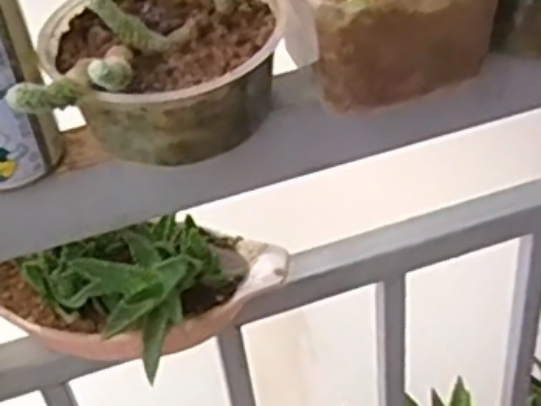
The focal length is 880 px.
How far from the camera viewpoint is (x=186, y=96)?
1.528ft

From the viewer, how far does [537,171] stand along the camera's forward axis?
40.34 inches

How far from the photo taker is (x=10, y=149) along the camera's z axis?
488 millimetres

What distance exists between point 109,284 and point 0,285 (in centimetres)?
10.7

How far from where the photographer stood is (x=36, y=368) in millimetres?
627

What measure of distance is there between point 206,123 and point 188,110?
16mm

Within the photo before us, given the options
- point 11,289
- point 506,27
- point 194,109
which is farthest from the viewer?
point 11,289

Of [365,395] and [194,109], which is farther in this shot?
[365,395]

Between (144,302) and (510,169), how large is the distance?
0.62m

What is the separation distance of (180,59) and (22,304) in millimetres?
222

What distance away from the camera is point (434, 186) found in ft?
3.58

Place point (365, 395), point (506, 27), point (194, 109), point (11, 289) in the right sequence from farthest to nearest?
point (365, 395) > point (11, 289) > point (506, 27) > point (194, 109)

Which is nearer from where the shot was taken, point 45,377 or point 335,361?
point 45,377

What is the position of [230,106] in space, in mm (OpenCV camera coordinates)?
(-22, -53, 485)

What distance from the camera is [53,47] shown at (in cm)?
51.1

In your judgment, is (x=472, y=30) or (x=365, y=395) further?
(x=365, y=395)

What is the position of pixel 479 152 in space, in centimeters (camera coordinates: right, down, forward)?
(24.8, -6.0, 104.2)

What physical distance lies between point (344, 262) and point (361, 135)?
14.5 cm

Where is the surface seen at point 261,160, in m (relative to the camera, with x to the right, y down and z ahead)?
(-0.006, -0.028, 0.573)

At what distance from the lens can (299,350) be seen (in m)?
0.93

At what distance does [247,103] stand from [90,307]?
0.611ft

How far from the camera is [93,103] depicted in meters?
0.48

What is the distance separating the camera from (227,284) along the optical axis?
0.60m
